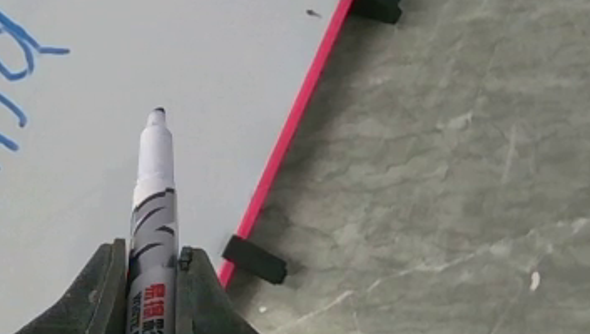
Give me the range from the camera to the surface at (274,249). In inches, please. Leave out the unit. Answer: 15.1
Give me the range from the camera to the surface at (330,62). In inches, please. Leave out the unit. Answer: 15.9
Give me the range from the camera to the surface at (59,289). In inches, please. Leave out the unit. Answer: 13.4
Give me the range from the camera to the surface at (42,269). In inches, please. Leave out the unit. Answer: 13.4
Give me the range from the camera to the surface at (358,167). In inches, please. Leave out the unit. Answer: 15.1
